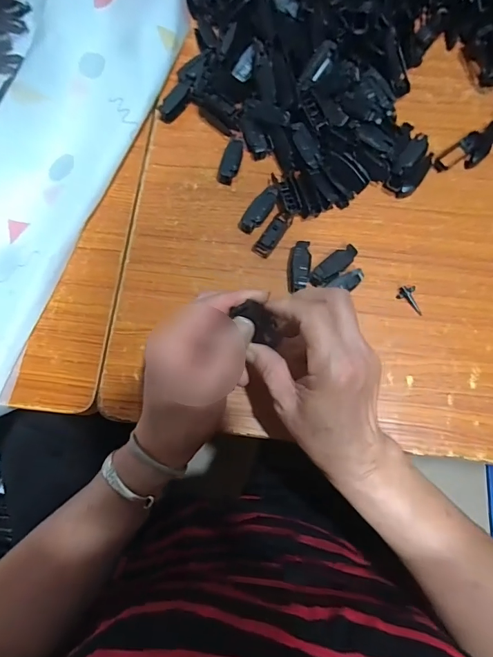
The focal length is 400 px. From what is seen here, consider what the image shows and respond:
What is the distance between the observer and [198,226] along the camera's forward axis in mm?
397

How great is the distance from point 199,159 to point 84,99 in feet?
0.42

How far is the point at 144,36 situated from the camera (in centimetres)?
40.6

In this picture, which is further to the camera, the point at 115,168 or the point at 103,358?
the point at 115,168

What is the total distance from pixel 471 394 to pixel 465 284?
0.347 ft

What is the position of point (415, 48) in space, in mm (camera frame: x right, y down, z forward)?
(184, -306, 431)

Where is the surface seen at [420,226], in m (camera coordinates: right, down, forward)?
(0.174, -0.103, 0.396)

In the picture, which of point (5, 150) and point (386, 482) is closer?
point (386, 482)

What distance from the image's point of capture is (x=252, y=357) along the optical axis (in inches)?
11.64

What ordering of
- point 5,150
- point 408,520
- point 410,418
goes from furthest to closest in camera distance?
point 5,150 > point 410,418 > point 408,520

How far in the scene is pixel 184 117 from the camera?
1.404ft

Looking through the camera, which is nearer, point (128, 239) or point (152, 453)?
point (152, 453)

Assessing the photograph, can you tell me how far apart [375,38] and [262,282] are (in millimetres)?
277

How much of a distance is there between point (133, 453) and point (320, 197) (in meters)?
0.28

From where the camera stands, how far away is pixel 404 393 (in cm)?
35.4

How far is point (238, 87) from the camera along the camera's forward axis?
1.350 ft

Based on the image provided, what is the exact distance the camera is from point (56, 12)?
42.0 cm

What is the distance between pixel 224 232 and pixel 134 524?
26.8cm

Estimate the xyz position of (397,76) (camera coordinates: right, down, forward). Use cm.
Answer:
(15.9, -26.6, 41.7)

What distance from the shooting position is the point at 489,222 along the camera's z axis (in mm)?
398

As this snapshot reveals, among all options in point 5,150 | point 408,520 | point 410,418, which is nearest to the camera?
point 408,520

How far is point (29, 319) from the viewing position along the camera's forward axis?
0.37m

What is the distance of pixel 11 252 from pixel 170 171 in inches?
6.88
